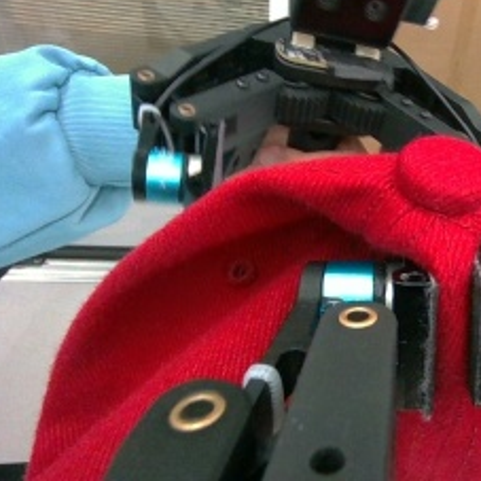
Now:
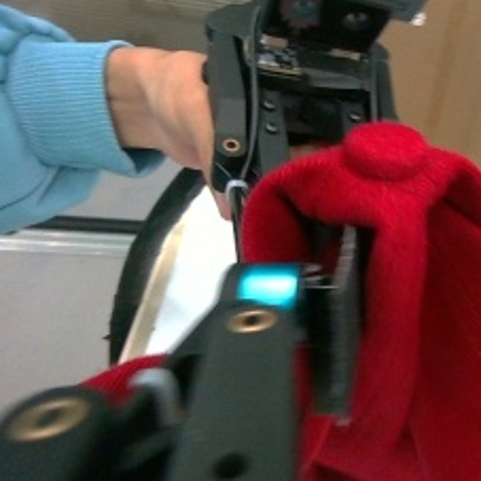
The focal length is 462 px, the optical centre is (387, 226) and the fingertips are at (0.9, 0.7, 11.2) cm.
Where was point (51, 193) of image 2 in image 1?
[93, 211]
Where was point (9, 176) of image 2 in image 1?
[58, 195]
